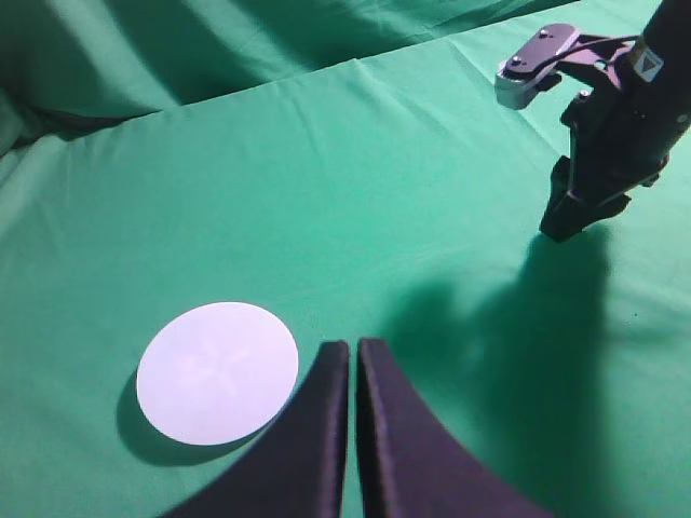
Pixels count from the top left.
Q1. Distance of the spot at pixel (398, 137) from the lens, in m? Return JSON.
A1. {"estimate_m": 0.580}

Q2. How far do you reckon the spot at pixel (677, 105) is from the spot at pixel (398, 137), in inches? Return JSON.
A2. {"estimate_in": 12.3}

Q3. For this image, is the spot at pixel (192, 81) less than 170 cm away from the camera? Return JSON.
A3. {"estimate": true}

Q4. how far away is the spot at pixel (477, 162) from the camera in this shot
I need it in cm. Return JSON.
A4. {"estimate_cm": 53.5}

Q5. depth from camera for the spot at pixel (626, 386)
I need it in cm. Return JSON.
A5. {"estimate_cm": 36.0}

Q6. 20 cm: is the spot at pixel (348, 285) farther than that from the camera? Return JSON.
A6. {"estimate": true}

